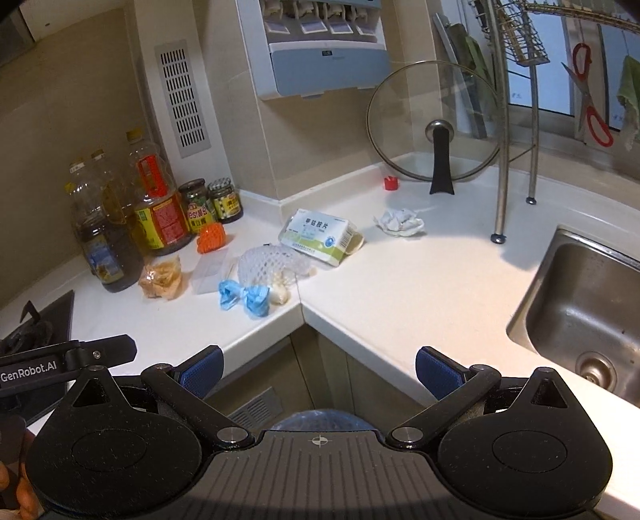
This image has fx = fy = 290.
1. Where along the depth axis is the surface at (298, 157), counting from the camera?
Roughly 57.4 centimeters.
2. Can you see whether the surface at (420, 81) or the surface at (431, 229) is farther from the camera?
The surface at (420, 81).
3. i need the depth for the surface at (488, 489)
Roughly 3.7 centimeters.
4. Kindly provide the distance between the surface at (298, 157) and the surface at (488, 489).
Roughly 61.0 centimeters.
5. Depth to the surface at (335, 407), please.
Roughly 60.5 centimeters.
